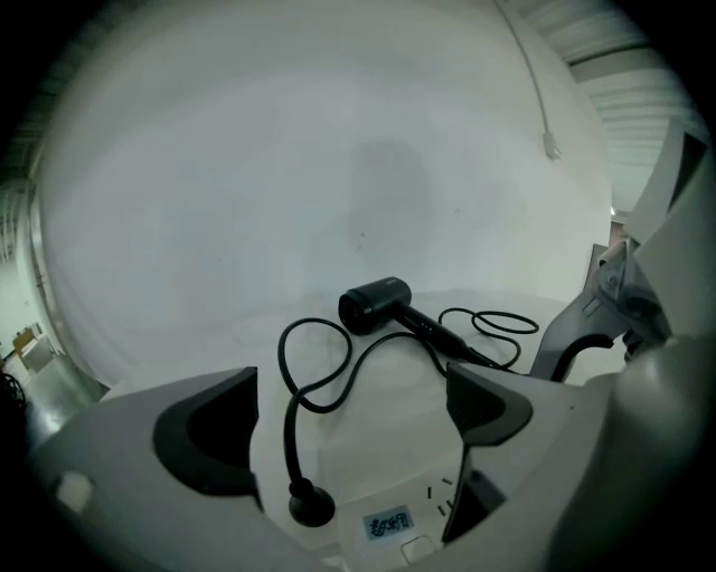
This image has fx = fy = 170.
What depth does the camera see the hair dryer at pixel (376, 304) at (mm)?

245 mm

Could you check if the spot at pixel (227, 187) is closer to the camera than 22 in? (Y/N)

Y

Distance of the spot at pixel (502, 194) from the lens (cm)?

36.9 cm

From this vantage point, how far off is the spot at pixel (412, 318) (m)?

0.248 m

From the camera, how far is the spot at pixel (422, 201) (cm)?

35.0 cm

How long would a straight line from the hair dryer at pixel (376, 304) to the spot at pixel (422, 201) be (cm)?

27.2 cm

